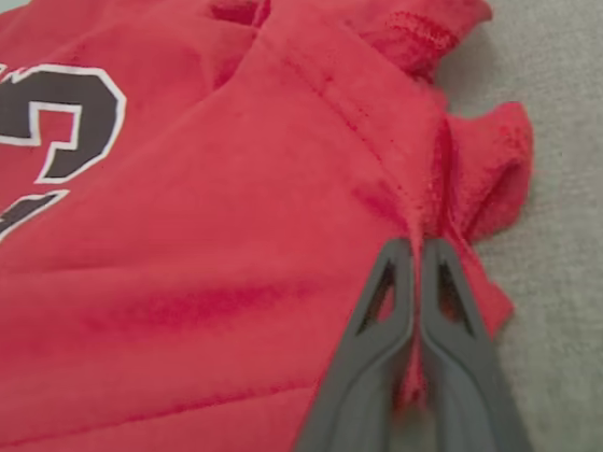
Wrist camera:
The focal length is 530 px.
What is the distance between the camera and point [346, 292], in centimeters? Roughly 11.0 centimeters from the viewpoint.
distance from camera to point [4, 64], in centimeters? Somewhere near 24.6 centimeters.
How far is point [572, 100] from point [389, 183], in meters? roughly 0.061 meters
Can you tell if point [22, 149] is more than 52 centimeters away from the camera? No.
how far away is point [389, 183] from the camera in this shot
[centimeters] It's 11.7 centimeters away.
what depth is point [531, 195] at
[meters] It's about 0.115 meters away.
